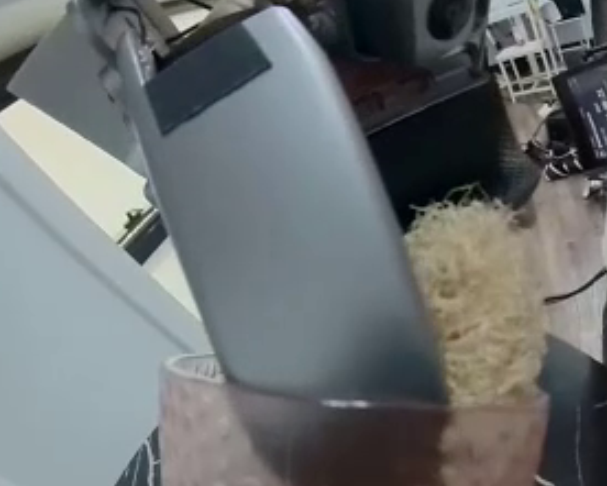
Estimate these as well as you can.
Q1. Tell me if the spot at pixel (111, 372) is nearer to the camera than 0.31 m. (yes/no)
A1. no

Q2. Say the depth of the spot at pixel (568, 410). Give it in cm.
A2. 19.1 cm

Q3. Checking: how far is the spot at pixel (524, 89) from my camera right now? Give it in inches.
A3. 103.4 in

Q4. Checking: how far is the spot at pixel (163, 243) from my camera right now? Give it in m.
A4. 1.371 m

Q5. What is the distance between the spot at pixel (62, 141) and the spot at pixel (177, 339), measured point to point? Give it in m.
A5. 1.018 m

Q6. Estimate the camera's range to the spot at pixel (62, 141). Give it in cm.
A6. 127.9 cm

